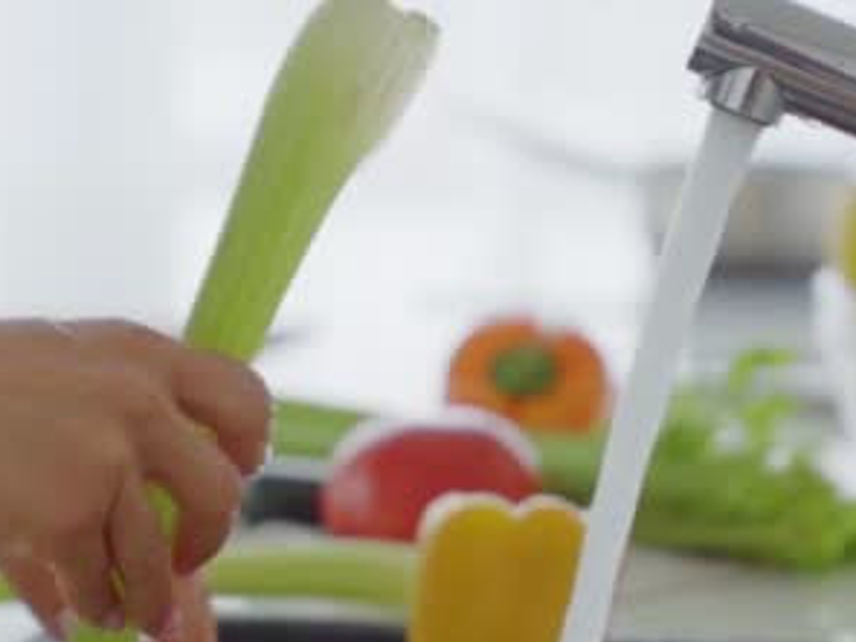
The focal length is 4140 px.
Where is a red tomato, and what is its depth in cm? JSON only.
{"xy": [422, 472], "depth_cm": 167.1}
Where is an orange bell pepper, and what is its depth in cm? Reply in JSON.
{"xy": [491, 605], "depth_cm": 141.8}
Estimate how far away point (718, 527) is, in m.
1.712
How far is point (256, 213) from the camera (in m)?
1.190
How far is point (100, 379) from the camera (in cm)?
108.3
